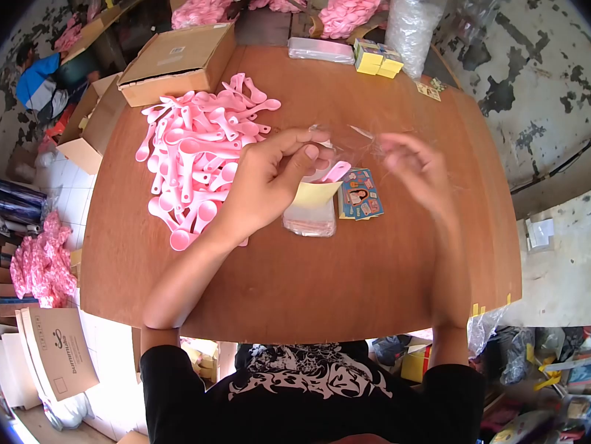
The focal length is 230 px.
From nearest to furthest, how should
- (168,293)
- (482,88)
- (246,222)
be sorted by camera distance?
(246,222)
(168,293)
(482,88)

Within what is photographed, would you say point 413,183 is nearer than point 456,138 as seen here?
Yes

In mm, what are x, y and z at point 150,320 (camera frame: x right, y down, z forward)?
(-209, 138, 256)

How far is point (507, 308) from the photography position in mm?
441

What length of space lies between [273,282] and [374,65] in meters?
0.64

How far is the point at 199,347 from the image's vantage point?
80.1 cm

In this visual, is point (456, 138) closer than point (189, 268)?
No

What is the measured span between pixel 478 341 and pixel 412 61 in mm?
916

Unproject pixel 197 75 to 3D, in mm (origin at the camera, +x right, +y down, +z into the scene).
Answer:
(-213, -317, 388)

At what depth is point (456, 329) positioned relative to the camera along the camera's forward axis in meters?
0.29

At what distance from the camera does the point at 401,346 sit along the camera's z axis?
3.619 feet

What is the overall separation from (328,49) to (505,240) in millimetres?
849

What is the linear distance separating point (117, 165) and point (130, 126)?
0.376 ft

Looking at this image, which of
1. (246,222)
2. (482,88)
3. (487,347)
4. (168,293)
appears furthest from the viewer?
(482,88)

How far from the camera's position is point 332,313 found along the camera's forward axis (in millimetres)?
373

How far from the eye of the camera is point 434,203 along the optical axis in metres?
0.25

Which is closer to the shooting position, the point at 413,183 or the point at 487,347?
the point at 413,183

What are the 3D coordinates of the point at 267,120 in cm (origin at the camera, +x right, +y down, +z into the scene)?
(-6.2, -21.9, 46.3)

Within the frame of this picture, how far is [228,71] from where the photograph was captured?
0.51m

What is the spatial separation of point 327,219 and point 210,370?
92.2cm

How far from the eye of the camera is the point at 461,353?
10.33 inches

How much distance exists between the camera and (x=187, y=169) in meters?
0.36

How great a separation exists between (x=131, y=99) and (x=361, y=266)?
2.287 feet
